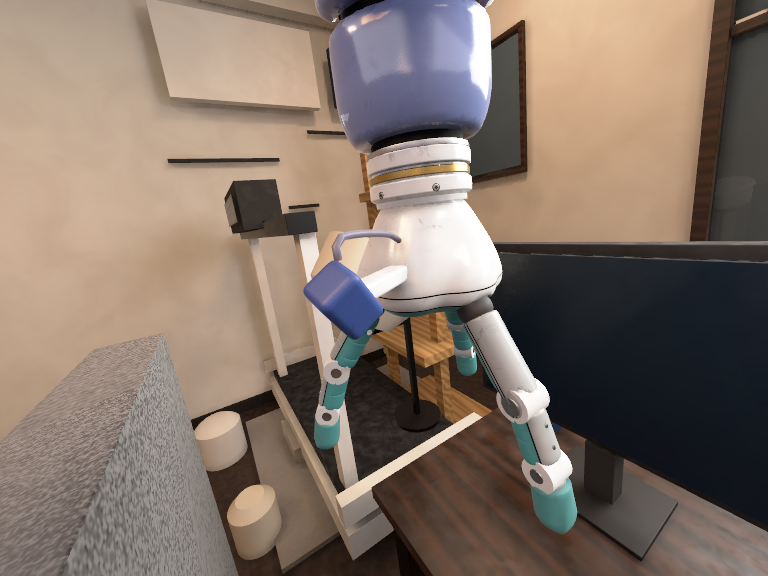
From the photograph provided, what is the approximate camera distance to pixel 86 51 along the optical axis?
65.87 inches

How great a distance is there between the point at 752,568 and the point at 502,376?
2.308 ft

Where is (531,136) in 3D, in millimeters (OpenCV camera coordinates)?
(942, -968, 1901)

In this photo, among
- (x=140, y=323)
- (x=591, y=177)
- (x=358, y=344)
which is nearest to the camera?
(x=358, y=344)

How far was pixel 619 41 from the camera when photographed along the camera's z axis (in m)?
1.446

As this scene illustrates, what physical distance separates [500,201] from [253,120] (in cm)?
188.7

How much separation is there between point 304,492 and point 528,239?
2055 mm

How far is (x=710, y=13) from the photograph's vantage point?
47.07 inches

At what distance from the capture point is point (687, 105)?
130.3 cm

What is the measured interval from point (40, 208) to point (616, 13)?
316.7 centimetres

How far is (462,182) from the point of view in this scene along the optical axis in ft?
0.512

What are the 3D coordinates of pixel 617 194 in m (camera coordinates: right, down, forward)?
(1.245, -0.498, 1.587)

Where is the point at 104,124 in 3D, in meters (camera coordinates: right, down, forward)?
(-1.642, -0.960, 1.748)

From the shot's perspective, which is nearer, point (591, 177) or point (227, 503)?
point (227, 503)

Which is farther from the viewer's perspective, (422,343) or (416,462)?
(422,343)

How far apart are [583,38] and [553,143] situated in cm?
49.7

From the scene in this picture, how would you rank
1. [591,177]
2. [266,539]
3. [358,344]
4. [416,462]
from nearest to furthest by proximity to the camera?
1. [358,344]
2. [416,462]
3. [266,539]
4. [591,177]

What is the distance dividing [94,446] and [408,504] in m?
0.573

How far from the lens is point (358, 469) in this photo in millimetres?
1337

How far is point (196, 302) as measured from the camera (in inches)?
82.82

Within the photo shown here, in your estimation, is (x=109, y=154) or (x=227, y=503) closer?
(x=227, y=503)

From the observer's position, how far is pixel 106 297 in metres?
1.851

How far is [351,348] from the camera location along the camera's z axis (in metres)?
0.191
